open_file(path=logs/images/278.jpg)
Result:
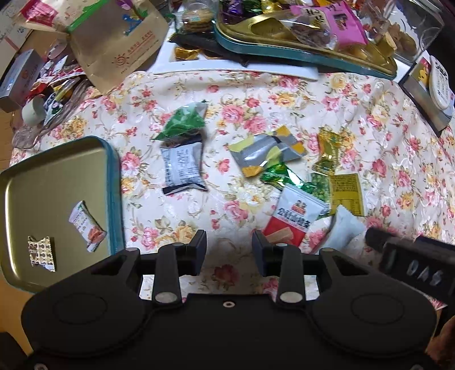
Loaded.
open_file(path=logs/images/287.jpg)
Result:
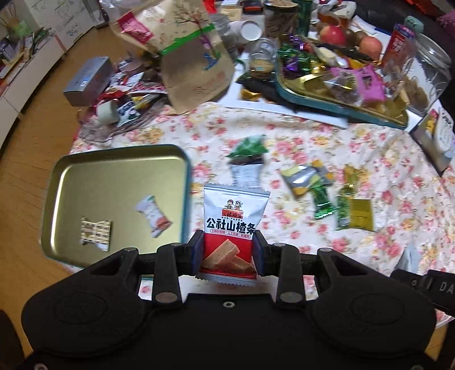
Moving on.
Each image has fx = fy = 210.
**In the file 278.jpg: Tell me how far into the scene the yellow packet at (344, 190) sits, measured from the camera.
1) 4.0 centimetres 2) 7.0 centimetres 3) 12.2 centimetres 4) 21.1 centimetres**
4)

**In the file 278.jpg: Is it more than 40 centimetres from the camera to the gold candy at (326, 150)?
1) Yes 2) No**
2)

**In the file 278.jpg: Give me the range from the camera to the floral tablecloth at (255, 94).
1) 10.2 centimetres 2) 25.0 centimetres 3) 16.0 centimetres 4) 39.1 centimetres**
2)

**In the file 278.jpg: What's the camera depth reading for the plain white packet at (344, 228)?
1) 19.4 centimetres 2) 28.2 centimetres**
1)

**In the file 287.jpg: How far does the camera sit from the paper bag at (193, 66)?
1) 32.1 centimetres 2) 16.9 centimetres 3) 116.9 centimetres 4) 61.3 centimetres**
1)

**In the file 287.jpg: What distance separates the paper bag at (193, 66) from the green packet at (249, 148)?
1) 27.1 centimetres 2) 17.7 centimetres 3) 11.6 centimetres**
2)

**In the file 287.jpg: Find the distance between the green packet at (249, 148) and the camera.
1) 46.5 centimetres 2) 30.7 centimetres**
2)

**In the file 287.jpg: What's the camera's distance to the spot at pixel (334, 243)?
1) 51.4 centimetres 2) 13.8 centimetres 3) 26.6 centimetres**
3)

